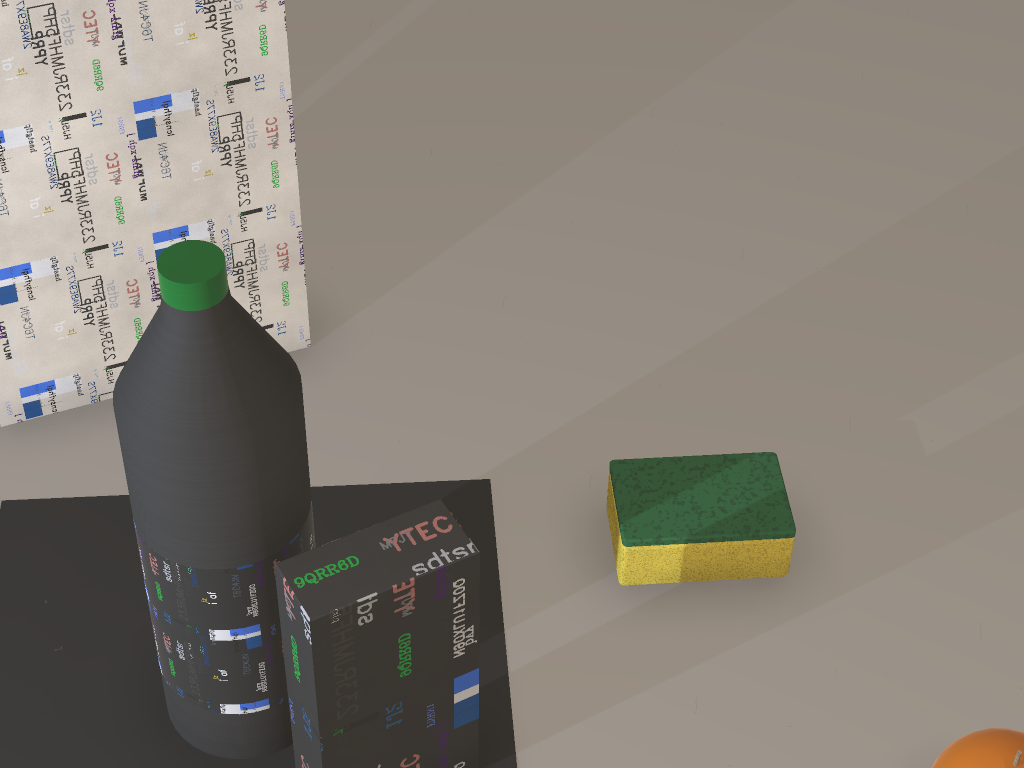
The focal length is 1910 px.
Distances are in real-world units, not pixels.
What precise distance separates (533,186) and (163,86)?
373mm

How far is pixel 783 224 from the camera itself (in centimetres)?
136.3

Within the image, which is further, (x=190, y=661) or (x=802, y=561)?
(x=802, y=561)

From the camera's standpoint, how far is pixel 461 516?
1155 millimetres

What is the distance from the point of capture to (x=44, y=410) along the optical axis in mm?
1208

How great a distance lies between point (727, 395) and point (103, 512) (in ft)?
1.312

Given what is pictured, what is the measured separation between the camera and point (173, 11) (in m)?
1.054

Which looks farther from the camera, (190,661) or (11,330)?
(11,330)

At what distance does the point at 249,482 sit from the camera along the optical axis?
34.82 inches

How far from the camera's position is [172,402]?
85.9cm

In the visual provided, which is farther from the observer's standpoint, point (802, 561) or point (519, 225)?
point (519, 225)

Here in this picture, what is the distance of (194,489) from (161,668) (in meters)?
0.171

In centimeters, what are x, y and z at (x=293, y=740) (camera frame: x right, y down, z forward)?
(-11.3, 18.4, 98.7)

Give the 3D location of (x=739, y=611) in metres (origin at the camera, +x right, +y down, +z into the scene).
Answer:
(0.131, 0.131, 1.106)

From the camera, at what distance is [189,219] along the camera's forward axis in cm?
115.3

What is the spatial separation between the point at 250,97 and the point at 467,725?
1.268 ft

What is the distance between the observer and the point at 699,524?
1.099 meters

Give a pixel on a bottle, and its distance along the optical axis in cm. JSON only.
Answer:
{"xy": [215, 501], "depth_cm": 88.5}
